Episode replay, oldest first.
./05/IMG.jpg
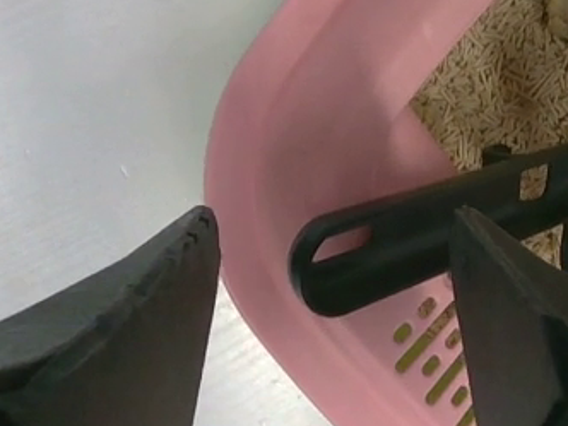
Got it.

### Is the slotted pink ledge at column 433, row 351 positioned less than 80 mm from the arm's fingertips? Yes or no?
yes

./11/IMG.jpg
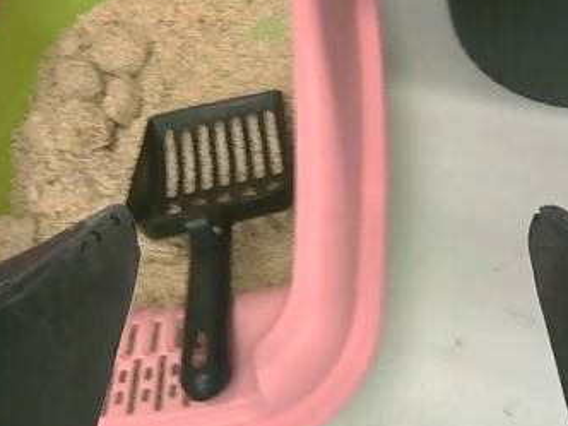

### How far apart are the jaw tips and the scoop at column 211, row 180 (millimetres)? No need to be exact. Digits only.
292

